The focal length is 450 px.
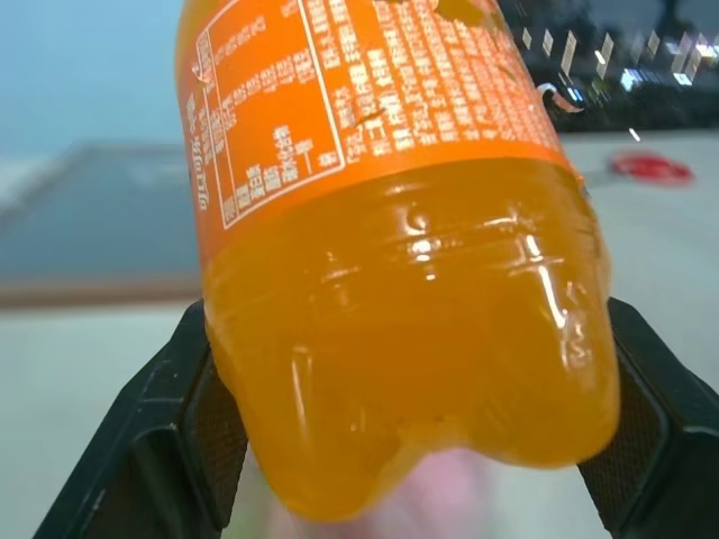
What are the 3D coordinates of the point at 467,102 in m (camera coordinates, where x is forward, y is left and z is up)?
(0.060, -0.015, 0.023)

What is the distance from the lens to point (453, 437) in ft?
0.204

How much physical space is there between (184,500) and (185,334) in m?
0.025

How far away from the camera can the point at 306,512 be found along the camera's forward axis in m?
0.061

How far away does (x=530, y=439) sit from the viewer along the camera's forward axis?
6.0 cm

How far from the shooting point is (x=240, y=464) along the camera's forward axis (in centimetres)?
7.4

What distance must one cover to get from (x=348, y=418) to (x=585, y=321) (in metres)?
0.034

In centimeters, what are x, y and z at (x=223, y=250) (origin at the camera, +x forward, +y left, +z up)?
(6.3, 1.9, 0.3)

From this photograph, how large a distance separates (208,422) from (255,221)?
3.0cm

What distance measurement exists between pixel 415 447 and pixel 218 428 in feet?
0.097

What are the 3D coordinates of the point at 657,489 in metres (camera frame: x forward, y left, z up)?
(0.063, -0.043, -0.031)

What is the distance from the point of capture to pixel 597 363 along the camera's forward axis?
0.192 ft

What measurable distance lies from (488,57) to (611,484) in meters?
0.069

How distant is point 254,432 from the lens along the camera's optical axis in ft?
0.201

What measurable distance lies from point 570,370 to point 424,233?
26mm

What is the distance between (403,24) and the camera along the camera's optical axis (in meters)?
0.062

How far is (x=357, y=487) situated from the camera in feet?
0.198

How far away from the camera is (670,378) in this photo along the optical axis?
2.53 inches
